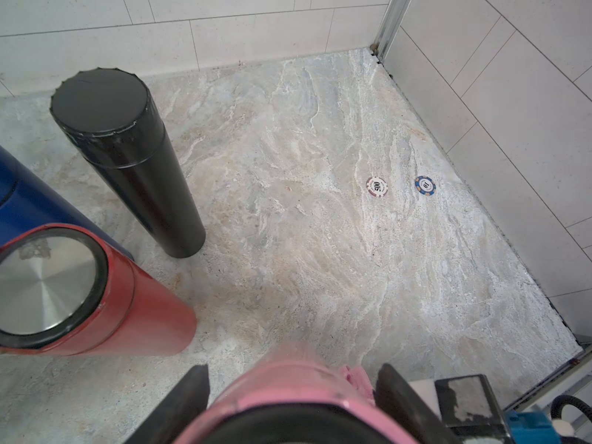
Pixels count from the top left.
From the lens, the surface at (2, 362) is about 273 millimeters away.
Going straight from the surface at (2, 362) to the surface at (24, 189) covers 246 millimeters.
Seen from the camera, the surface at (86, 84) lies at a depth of 175 millimeters.
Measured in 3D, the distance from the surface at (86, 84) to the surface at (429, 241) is 467 millimeters.
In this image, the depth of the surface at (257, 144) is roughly 458 millimeters.
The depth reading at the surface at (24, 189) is 177 millimeters.
